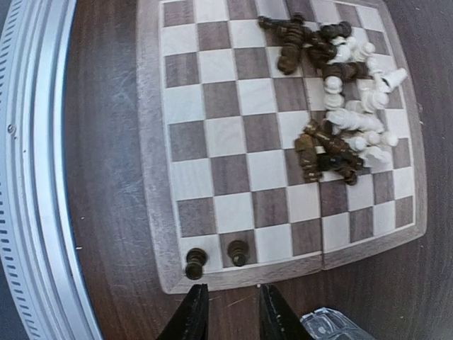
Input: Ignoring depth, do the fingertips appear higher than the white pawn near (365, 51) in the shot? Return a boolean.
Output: False.
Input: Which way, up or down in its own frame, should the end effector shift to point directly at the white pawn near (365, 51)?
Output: Move up.
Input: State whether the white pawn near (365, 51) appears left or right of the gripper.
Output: I'd say right.
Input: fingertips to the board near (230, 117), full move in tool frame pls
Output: Go 0.2 cm to the left, 4.8 cm up and 12.7 cm forward.
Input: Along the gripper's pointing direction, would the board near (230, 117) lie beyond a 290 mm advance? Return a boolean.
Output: False
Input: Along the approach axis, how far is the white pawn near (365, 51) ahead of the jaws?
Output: I'd say 14.3 cm.
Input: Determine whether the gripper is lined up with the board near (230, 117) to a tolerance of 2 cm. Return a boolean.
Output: False
